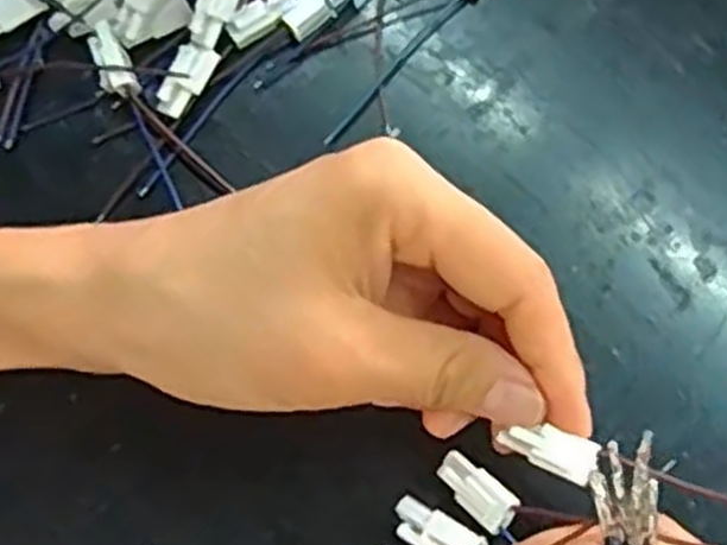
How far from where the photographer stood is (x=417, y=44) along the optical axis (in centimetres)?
31.8

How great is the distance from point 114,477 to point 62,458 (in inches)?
0.69

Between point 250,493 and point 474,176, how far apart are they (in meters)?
0.12

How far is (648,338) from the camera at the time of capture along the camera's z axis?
0.934ft

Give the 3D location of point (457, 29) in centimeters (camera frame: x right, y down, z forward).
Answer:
(3.3, -8.3, 31.9)

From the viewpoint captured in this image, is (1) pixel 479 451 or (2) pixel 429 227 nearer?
(2) pixel 429 227

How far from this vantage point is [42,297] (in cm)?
23.4

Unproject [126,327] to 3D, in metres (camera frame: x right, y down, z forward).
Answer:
(-0.052, 0.011, 0.226)

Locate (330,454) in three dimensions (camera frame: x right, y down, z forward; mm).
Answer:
(-8, 52, 286)

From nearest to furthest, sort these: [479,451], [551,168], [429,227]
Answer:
1. [429,227]
2. [479,451]
3. [551,168]

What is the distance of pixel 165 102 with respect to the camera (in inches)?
12.38

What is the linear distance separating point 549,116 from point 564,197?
0.03m

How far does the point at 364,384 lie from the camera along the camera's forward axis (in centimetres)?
22.5

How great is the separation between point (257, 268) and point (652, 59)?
0.16 m

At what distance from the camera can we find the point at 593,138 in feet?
0.99

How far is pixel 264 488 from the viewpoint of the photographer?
0.948 ft

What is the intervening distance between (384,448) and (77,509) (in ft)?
0.29

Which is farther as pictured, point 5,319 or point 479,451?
point 479,451

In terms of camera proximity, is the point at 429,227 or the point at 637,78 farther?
the point at 637,78

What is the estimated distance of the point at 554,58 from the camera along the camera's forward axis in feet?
1.02

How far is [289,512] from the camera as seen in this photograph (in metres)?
0.29

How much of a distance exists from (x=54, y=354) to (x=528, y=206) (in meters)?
0.14

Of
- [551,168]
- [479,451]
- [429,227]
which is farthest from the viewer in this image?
[551,168]
